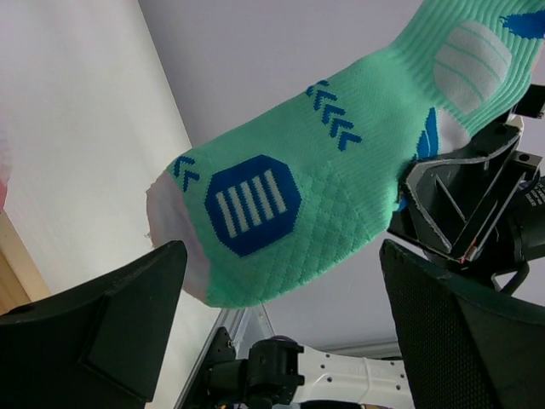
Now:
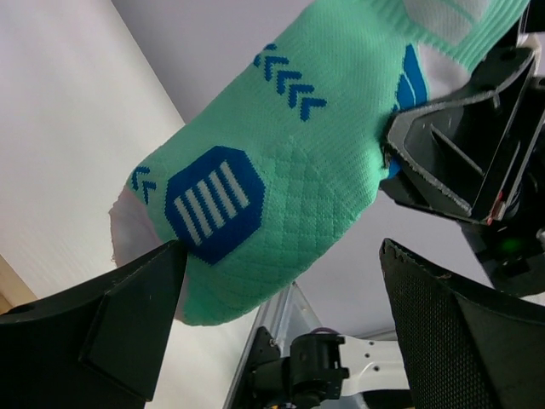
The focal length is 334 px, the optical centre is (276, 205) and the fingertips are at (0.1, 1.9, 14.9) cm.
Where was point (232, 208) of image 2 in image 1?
[270, 211]
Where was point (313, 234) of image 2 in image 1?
[335, 246]
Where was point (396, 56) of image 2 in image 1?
[421, 115]
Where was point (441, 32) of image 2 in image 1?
[457, 103]
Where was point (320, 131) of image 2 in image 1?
[353, 162]
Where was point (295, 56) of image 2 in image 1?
[343, 96]
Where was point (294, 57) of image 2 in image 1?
[342, 96]
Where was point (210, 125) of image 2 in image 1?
[257, 135]
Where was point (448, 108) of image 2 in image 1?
[452, 164]
